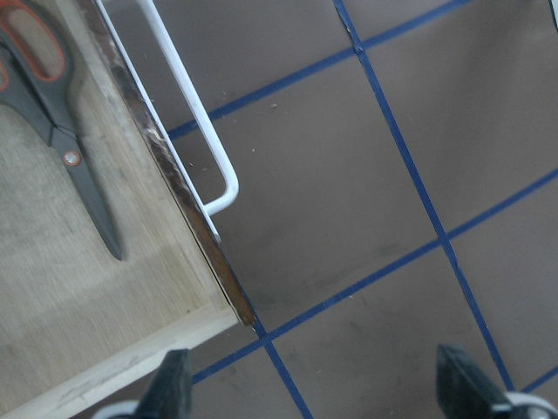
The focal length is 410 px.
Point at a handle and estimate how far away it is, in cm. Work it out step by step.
Location: (28, 34)
Endpoints: (25, 73), (66, 47)
Apparent span = sqrt((66 - 25)^2 + (73 - 47)^2) = 49 px
Real span ≈ 3.8 cm
Depth = focal length * real span / apparent span = 410 * 3.8 / 49 = 31.8 cm
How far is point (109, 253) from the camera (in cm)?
33.5
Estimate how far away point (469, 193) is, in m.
0.51
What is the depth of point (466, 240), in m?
0.51
